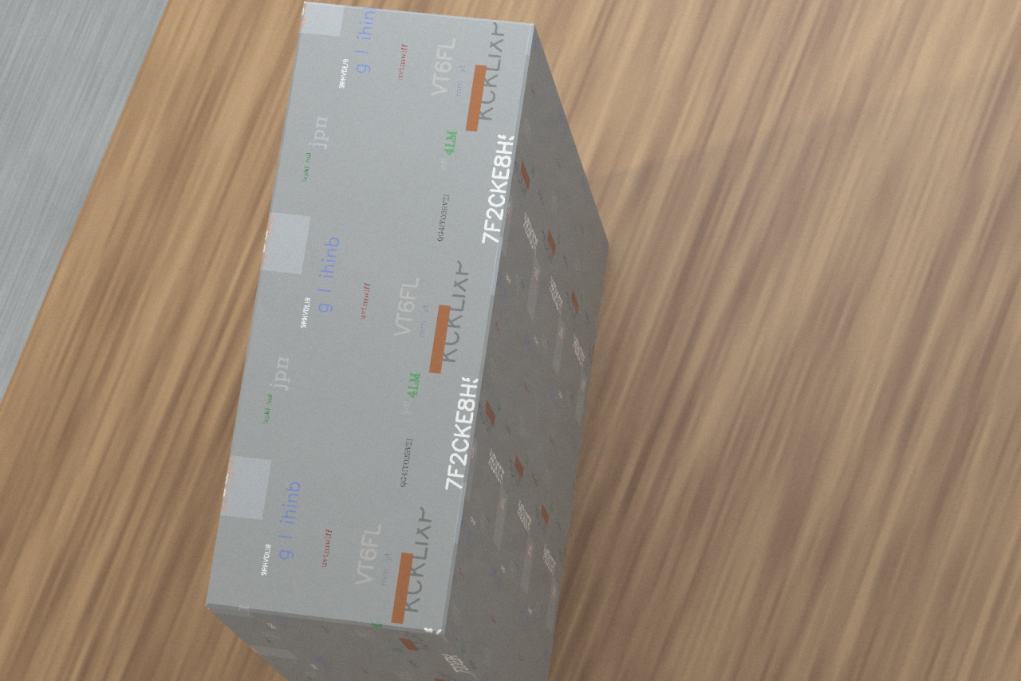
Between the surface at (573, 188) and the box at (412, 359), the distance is 14.4 cm.
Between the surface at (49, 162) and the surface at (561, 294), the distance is 81.2 cm.
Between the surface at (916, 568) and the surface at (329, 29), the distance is 28.0 cm.
